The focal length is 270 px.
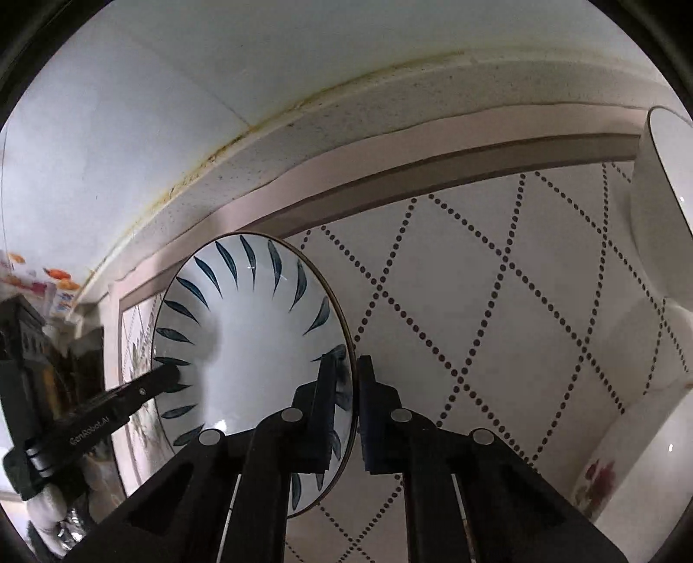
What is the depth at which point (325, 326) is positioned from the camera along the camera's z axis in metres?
0.140

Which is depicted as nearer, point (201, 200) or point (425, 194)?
point (425, 194)

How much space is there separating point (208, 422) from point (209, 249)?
130 millimetres

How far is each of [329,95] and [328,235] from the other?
9.0 cm

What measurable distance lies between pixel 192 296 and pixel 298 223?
3.86 inches

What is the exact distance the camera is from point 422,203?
0.136m

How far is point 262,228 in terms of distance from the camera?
0.188 meters

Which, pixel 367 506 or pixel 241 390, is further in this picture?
pixel 241 390

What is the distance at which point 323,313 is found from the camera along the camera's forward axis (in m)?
0.141

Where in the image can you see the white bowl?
(658, 208)

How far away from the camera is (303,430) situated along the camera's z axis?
74mm

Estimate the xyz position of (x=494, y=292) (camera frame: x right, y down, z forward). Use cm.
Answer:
(7.0, 0.0, 11.3)

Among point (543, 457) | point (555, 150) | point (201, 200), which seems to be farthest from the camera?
point (201, 200)

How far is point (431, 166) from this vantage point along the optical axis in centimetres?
14.2

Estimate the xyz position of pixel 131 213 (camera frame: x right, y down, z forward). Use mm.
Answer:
(-214, -78, 196)

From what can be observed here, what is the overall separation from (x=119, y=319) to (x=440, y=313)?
1.362 ft

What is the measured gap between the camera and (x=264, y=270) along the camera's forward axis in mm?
159

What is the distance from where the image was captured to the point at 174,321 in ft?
0.602

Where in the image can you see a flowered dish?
(640, 459)
